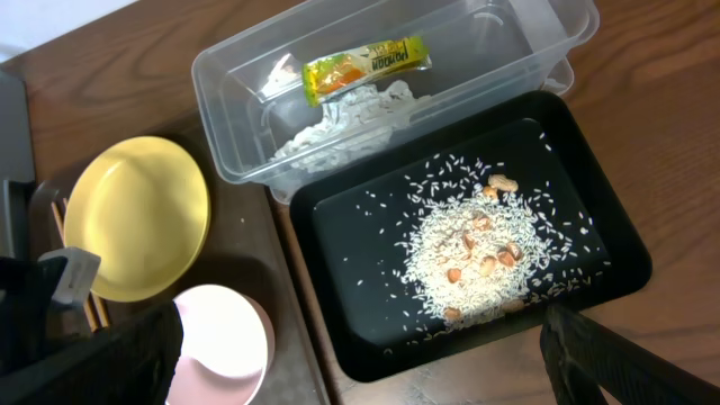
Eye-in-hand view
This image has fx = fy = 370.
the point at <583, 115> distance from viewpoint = 35 centimetres
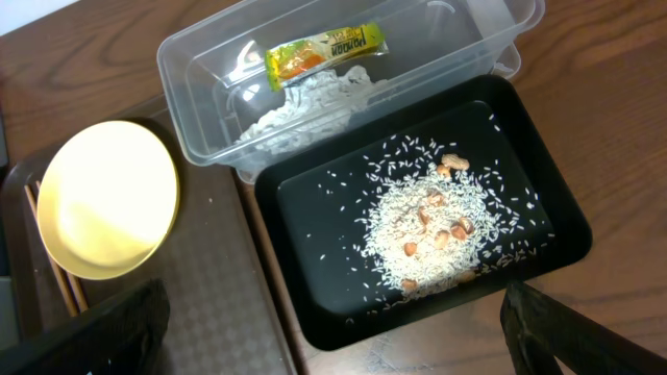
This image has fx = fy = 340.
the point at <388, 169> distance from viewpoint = 36 centimetres
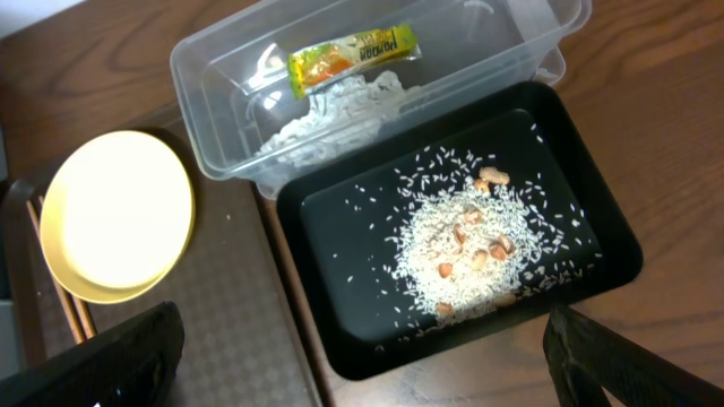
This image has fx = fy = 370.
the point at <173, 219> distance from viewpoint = 40 centimetres
